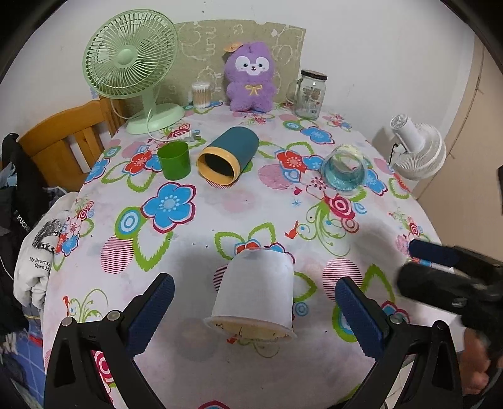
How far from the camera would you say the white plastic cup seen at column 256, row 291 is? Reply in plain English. The z-distance from the camera to the white plastic cup seen at column 256, row 291 is 5.3 in.
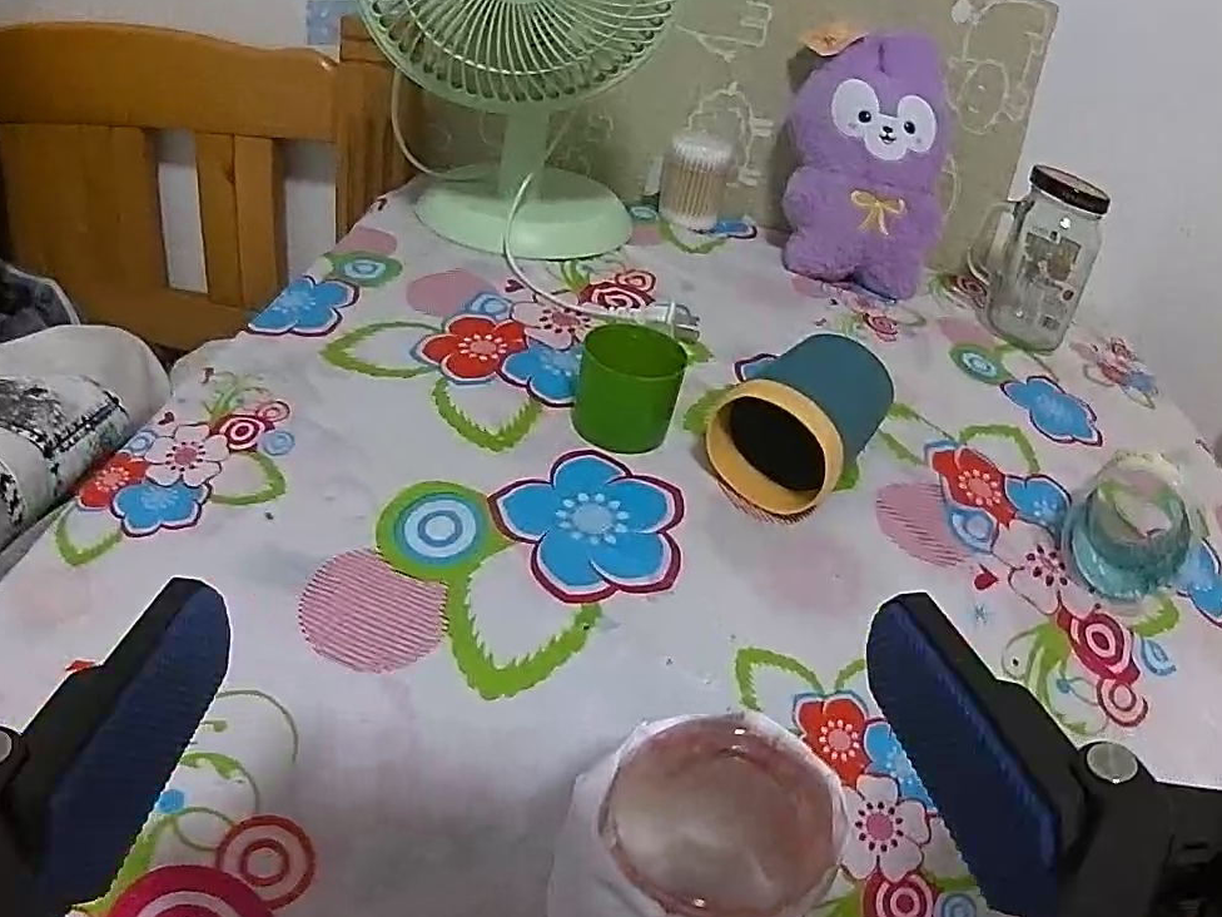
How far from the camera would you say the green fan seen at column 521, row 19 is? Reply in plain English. The z-distance from the camera to the green fan seen at column 521, row 19 is 17.3 in.
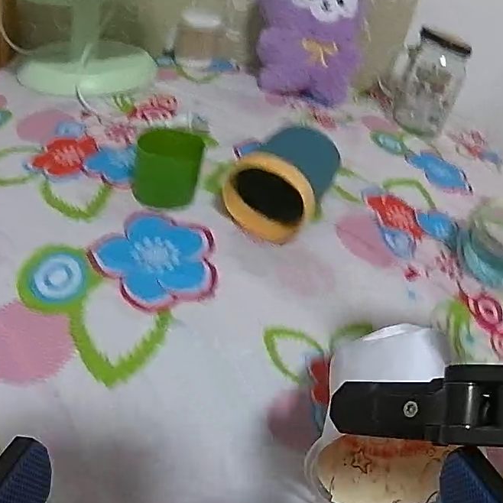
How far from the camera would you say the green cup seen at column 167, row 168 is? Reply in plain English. The z-distance from the camera to the green cup seen at column 167, row 168 is 12.6 in.
